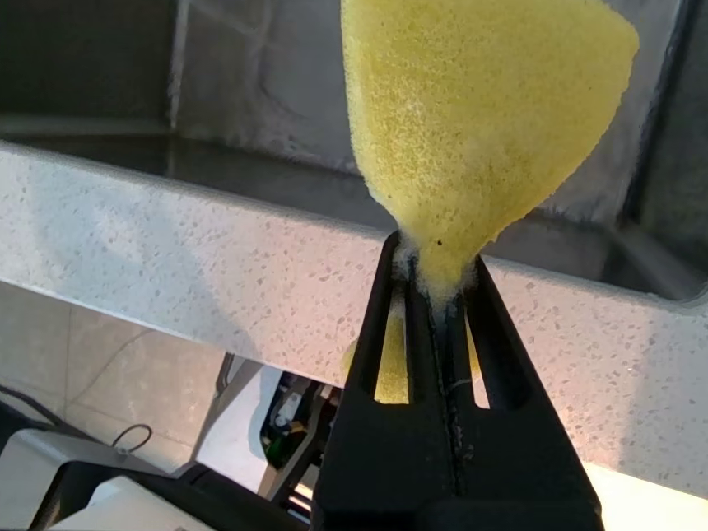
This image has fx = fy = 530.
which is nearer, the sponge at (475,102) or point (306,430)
In the comparison between the sponge at (475,102) and point (306,430), the closer to the camera is the sponge at (475,102).
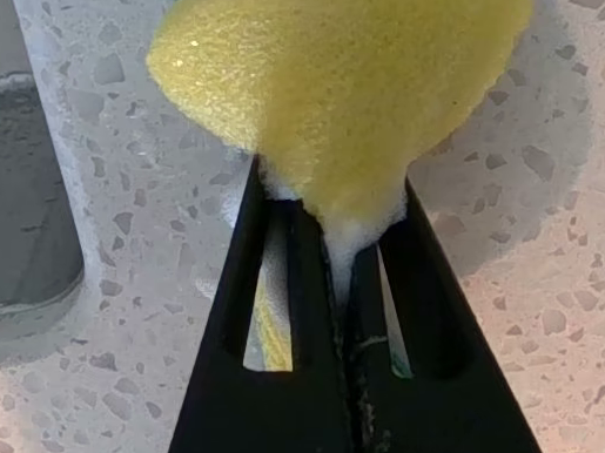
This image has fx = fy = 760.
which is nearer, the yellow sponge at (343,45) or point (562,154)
In the comparison between the yellow sponge at (343,45) and point (562,154), the closer to the camera is the yellow sponge at (343,45).
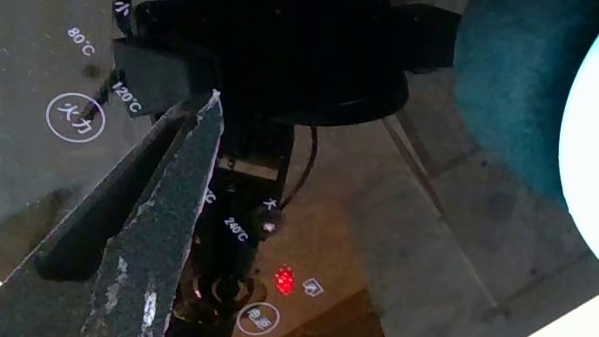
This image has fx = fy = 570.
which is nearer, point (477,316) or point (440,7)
In the comparison between point (477,316) and point (440,7), the closer to the camera is point (440,7).
